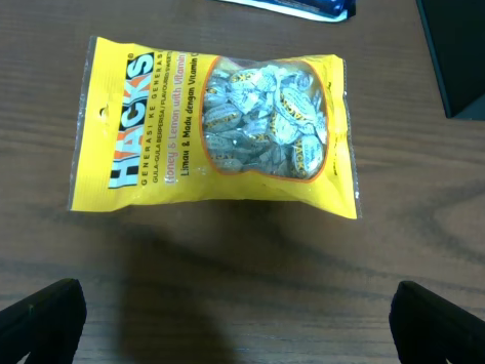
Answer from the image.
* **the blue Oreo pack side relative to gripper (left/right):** right
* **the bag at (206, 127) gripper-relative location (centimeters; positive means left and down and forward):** [1.5, -1.6, 10.9]
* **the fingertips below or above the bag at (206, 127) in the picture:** below
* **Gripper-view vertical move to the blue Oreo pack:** up
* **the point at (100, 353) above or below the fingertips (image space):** below
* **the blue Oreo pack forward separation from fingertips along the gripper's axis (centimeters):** 22.2
